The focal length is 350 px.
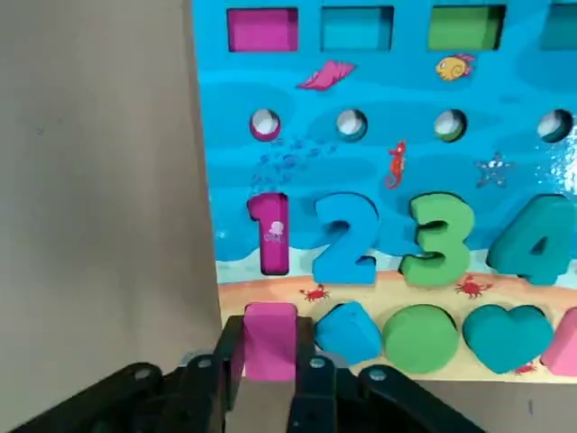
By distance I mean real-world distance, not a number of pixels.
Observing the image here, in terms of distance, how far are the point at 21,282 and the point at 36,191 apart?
50 millimetres

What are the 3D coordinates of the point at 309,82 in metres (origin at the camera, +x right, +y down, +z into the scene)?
(0.007, -0.050, 0.125)

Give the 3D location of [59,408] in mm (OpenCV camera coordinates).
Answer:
(-59, 48, 89)

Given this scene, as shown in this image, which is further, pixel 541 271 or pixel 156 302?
pixel 156 302

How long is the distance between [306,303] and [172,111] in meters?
0.098

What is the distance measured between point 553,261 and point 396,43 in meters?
0.107

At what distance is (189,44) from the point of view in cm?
12.8

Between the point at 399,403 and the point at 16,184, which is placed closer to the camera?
the point at 399,403

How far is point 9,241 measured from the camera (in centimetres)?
15.9

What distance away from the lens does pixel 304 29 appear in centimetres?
11.9

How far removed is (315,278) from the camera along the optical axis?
0.149 m

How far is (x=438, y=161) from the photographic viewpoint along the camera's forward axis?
0.133 m

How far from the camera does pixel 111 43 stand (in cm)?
12.9

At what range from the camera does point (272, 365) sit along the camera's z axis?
14.9 cm

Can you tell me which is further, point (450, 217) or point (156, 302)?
point (156, 302)

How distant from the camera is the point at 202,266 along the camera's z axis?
0.527ft

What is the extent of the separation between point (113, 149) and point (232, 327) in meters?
0.087

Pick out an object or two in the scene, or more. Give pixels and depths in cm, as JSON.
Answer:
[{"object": "pink block", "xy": [270, 340], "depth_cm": 14.6}]
